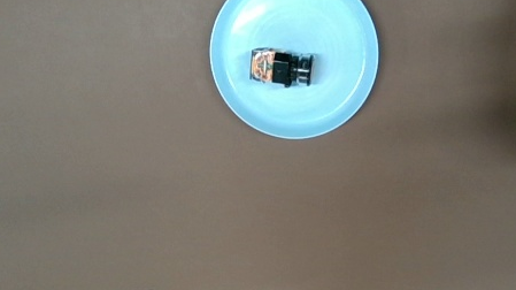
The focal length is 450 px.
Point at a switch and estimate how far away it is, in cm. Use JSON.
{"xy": [279, 69], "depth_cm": 47.9}
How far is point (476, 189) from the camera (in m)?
0.546
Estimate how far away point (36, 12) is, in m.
0.501
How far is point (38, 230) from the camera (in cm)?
57.9
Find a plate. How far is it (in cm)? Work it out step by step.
Pixel: (334, 92)
Edges: (209, 52), (378, 52)
Apparent size = 378 - 209 = 169 px
True size ~ 18.6 cm
Distance from the camera = focal length * true size / apparent size = 450 * 18.6 / 169 = 49.5 cm
